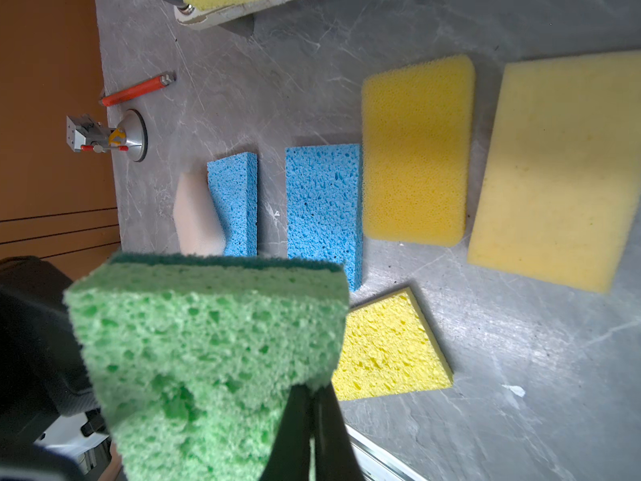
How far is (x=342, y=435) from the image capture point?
0.067 m

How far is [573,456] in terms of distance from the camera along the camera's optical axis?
0.646 ft

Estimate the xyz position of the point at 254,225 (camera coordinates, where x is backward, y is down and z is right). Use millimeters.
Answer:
(-290, -16, -72)

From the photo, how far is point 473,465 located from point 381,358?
0.360 feet

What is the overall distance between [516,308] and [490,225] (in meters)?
0.065

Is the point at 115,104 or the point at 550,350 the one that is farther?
the point at 115,104

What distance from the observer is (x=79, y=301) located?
0.067m

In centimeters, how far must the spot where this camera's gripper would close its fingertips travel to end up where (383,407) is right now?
21.7

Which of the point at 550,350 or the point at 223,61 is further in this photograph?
the point at 223,61

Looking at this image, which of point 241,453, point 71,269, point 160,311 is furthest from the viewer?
point 71,269

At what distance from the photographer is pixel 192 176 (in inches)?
12.71

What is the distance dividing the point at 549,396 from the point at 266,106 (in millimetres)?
327

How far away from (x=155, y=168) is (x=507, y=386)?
489mm

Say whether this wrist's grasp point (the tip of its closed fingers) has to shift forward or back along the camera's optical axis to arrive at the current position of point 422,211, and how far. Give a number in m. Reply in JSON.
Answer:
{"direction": "forward", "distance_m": 0.095}

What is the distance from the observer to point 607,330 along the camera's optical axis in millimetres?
173

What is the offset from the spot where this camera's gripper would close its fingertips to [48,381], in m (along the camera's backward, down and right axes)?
(-0.018, 0.009, -0.113)

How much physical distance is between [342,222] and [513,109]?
0.134 m

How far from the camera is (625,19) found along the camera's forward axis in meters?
0.143

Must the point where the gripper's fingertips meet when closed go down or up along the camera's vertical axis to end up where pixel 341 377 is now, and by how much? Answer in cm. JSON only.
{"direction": "down", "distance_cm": 7.8}

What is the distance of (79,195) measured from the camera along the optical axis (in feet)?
1.660

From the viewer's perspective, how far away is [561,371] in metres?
0.190

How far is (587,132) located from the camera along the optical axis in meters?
0.144

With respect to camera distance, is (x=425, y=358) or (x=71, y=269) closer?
(x=425, y=358)

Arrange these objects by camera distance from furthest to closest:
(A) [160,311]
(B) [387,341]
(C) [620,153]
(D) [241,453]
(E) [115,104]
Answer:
(E) [115,104], (B) [387,341], (C) [620,153], (D) [241,453], (A) [160,311]

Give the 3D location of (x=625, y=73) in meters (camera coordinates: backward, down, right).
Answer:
(-0.133, -0.076, 0.147)

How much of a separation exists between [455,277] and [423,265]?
0.024 meters

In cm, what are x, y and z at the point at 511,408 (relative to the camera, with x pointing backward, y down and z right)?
(-21.2, 11.8, 14.4)
